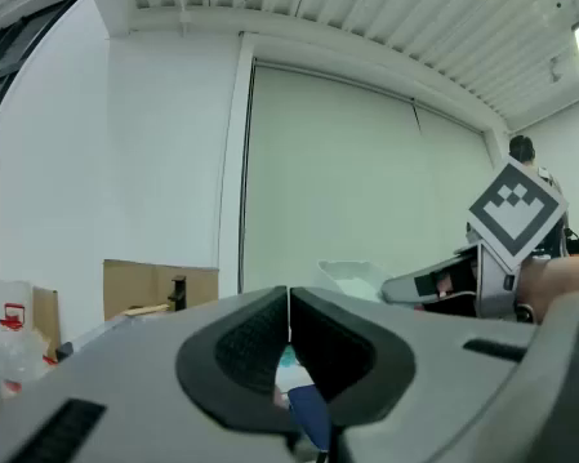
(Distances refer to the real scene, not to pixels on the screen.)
Query: What's the distance between pixel column 274, row 240 and pixel column 226, row 159?
Result: 0.57 metres.
Query: Depth check: is pixel column 351, row 257 in front of pixel column 217, row 114 from the camera's point of view? (Y/N)
Result: N.
Query: How far off is pixel column 302, row 137 from whoever took this picture?
Result: 1.34 metres.
Query: What's the distance from my viewpoint to pixel column 226, row 159?
Result: 0.98 metres.
Query: how far is it pixel column 302, row 137 to pixel column 445, row 141
Result: 1.96 metres.
